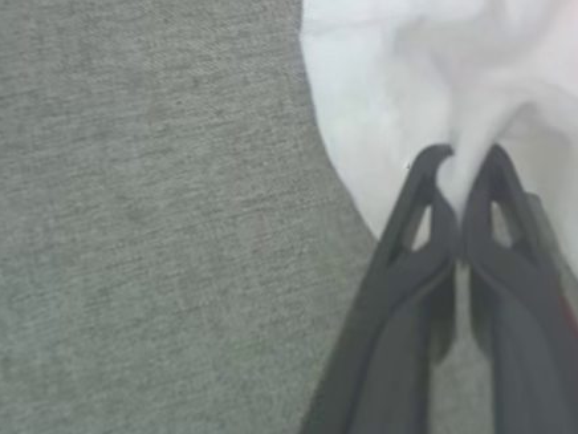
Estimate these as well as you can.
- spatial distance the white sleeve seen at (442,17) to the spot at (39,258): 10.7 centimetres
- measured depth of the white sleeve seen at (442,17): 14.8 centimetres
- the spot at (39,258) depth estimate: 17.2 centimetres
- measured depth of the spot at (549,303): 7.0 centimetres
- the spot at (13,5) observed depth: 17.9 centimetres
